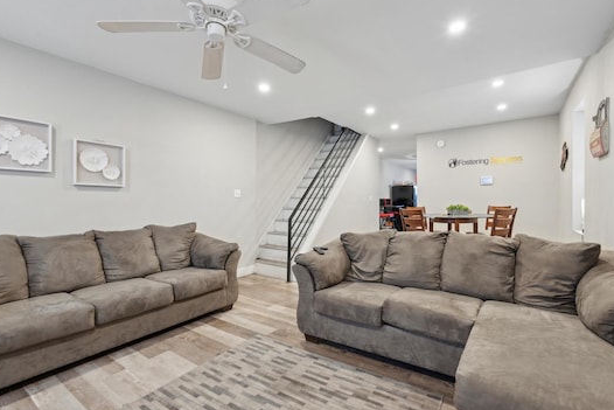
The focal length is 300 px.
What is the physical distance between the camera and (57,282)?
8.85ft

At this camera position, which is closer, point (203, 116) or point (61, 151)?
point (61, 151)

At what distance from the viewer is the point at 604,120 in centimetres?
240

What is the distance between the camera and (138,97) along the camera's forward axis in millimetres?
3708

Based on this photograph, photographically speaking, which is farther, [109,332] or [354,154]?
[354,154]

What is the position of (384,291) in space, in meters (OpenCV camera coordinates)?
(0.67, 0.74, 2.57)

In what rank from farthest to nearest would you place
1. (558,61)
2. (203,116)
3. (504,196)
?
(504,196), (203,116), (558,61)

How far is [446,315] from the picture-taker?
204 centimetres

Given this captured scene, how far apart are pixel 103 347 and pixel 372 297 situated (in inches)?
86.1

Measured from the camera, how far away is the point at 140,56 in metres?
3.03

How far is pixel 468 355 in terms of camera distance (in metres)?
1.48

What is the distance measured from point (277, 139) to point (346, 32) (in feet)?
11.9

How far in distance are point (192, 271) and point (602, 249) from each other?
12.7 ft

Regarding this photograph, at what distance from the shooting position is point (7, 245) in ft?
8.43

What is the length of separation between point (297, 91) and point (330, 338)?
2986mm

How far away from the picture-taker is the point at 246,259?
17.2 ft

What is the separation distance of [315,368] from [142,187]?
9.66 feet

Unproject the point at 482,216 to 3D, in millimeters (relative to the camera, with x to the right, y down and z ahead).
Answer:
(2703, 174, 4495)

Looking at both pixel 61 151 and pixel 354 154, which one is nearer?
pixel 61 151

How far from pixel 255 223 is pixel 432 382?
3.87m

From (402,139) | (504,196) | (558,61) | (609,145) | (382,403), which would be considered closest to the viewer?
(382,403)

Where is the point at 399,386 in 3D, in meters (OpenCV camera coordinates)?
(0.64, 1.24, 2.08)

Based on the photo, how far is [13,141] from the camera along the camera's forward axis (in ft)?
9.24
